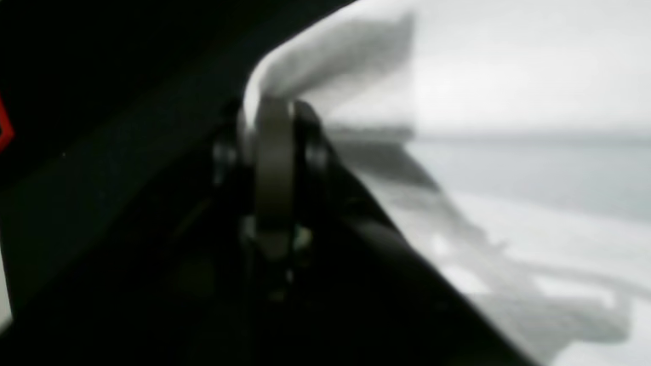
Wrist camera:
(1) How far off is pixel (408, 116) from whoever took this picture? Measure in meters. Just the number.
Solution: 0.189
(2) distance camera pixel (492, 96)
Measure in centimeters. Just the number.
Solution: 18.0
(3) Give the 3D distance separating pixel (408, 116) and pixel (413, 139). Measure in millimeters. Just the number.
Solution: 9
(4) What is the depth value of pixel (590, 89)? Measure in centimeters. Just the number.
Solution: 17.1
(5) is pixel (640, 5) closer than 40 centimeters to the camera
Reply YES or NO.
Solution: YES
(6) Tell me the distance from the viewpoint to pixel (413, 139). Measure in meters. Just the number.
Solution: 0.190
